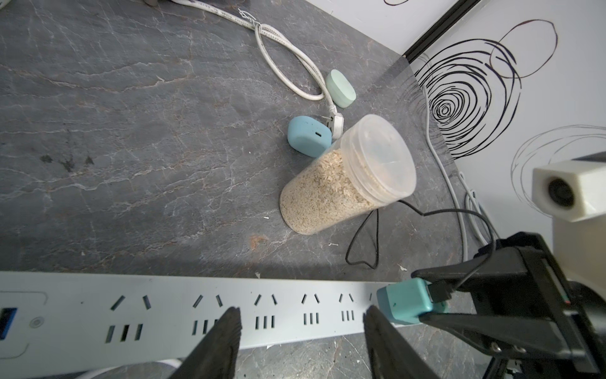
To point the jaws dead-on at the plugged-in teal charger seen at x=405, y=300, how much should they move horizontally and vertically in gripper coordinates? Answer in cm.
It's 9.8 centimetres to the right and 8.9 centimetres down in the gripper's frame.
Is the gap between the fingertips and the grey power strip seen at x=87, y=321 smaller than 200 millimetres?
Yes.
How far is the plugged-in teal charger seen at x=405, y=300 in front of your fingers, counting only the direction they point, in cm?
7.3 centimetres from the fingertips.
